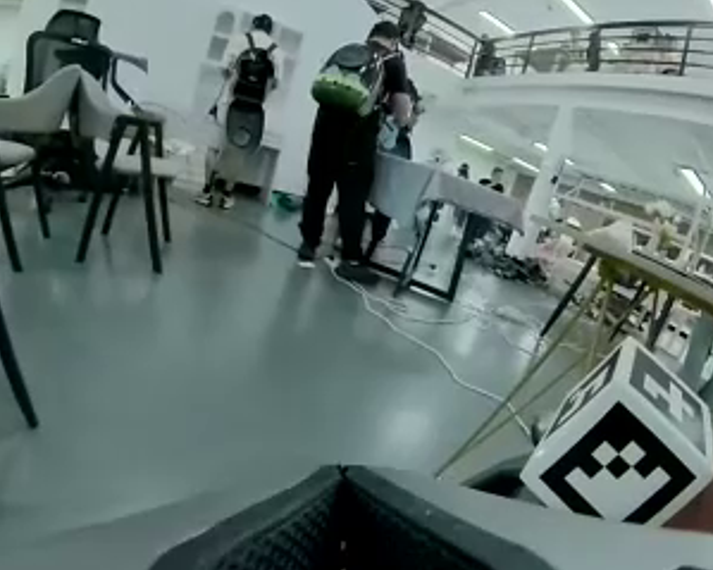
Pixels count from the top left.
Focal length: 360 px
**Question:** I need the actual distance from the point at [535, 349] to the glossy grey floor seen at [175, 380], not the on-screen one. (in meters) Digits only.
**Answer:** 1.98

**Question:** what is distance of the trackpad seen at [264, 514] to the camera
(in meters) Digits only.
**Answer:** can't see any trackpad

